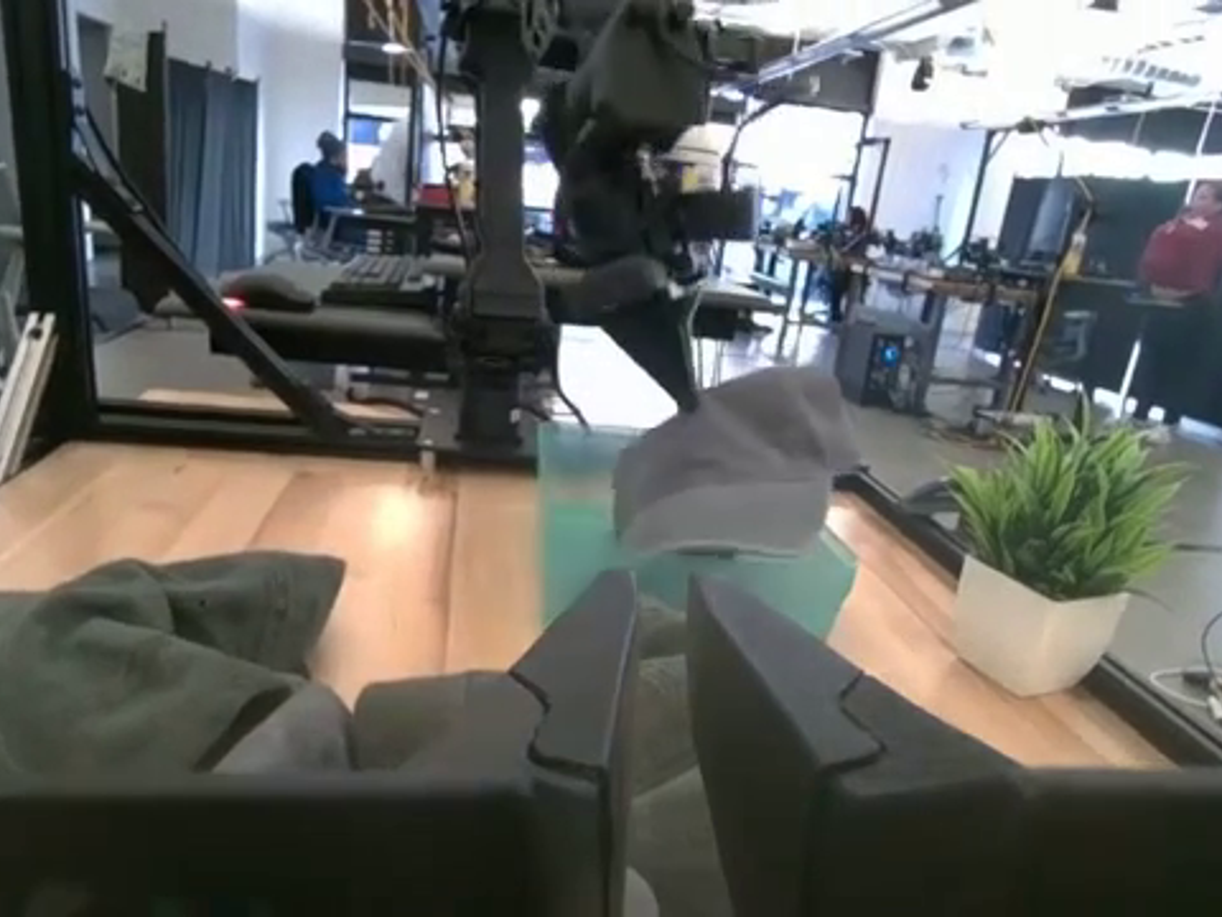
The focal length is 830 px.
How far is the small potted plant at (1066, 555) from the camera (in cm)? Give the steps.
Actual size ≈ 15.4 cm
Endpoints: (1066, 426), (1066, 686)
Size in the image = 686 - 426 = 260 px
Depth = focal length · actual size / size in the image = 830 · 15.4 / 260 = 49.2 cm
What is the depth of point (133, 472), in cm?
65.4
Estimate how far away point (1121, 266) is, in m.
4.370
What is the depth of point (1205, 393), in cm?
441.7
